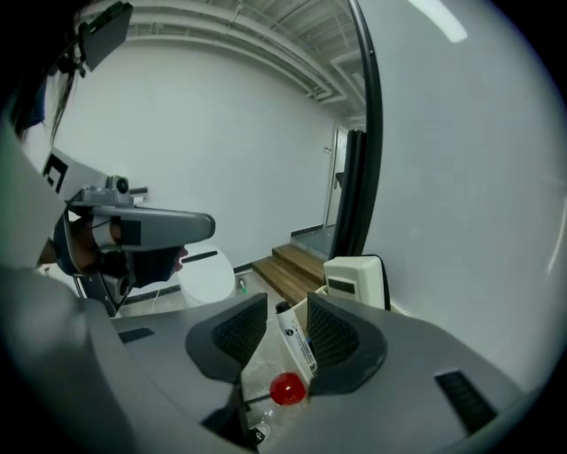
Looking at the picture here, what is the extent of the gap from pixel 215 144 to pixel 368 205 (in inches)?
55.69

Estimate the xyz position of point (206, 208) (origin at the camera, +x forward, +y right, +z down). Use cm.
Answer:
(118.8, -75.0, -17.3)

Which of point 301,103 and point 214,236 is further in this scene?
point 301,103

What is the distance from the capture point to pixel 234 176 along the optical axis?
4.196ft

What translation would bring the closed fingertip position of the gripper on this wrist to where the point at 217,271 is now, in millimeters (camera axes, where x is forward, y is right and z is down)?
(818, -498, 288)

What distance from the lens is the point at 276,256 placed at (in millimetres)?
1828

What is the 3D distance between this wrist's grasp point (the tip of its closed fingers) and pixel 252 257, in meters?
1.672

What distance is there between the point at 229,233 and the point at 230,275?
1.996 ft

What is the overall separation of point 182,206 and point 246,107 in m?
1.200

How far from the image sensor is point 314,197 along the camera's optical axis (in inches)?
85.95

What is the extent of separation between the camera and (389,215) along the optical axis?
0.347 ft

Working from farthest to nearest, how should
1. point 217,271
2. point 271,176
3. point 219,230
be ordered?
point 271,176
point 219,230
point 217,271

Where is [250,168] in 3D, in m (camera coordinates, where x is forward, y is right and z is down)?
(1.367, -0.371, -0.637)

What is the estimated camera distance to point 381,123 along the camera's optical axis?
3.66 inches

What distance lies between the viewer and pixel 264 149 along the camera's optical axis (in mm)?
1403

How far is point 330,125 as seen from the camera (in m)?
2.005

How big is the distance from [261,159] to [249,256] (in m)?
1.191

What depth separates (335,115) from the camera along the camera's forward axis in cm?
203.3

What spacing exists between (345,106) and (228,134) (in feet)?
7.351

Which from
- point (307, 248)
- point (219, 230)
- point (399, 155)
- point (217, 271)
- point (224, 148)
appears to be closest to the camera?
point (399, 155)

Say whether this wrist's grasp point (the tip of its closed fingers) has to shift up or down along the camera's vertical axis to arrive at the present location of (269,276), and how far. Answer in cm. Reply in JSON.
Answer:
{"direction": "down", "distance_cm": 51.5}

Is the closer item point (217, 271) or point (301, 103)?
point (217, 271)

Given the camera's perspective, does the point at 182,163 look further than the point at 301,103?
No

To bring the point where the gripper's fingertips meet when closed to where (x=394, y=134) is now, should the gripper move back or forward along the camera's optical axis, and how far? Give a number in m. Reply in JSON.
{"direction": "back", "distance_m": 0.020}

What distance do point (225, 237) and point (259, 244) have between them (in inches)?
18.28

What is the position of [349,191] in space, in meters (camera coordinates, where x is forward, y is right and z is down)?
(0.133, 0.070, -0.038)

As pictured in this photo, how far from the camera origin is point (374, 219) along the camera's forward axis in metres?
0.117
